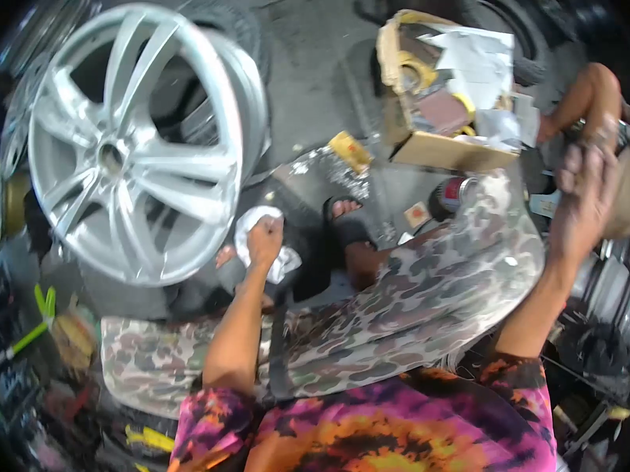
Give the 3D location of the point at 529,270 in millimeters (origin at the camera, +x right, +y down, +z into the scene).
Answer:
(237, 35, 187)

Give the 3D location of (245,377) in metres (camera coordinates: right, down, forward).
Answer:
(-0.104, 0.210, 0.304)

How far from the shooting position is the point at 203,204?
0.340 metres

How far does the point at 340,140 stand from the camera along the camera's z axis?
0.603 meters

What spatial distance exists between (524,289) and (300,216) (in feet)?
1.829

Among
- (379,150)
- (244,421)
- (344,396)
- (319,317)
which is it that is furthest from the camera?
(379,150)

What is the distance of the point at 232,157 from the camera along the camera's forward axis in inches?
11.64

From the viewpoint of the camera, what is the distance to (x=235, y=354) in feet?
1.042

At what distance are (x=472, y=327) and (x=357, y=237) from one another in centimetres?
41.3

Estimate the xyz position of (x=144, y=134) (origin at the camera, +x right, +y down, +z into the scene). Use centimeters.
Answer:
(-26.8, -16.3, 28.6)

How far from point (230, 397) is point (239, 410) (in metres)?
0.021

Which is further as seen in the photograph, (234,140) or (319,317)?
(319,317)

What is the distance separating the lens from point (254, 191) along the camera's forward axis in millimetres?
652

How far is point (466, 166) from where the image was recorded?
0.590m

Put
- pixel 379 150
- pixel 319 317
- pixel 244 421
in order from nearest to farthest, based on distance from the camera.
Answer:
1. pixel 244 421
2. pixel 319 317
3. pixel 379 150

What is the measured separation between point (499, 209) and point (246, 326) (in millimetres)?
402

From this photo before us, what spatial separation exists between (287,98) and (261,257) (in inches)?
17.39

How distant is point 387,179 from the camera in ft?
2.176

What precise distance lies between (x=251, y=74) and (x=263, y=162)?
256 millimetres

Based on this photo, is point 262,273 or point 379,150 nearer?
point 262,273

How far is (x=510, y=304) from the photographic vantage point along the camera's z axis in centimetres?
21.3

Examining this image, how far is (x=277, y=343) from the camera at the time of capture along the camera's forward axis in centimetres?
33.5
